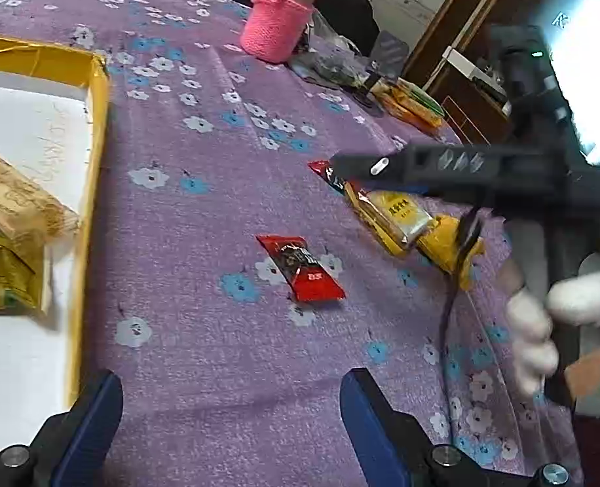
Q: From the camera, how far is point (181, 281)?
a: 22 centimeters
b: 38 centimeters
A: a
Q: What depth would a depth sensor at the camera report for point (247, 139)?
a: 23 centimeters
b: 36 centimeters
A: b
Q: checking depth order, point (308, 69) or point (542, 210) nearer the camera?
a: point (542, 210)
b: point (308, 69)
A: a
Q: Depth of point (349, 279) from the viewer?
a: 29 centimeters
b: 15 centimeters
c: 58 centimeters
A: a
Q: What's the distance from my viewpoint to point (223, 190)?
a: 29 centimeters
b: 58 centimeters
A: a
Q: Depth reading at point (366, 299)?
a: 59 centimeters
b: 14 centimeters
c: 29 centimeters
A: c
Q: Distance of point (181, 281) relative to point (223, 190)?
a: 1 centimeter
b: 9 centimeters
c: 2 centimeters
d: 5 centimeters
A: b
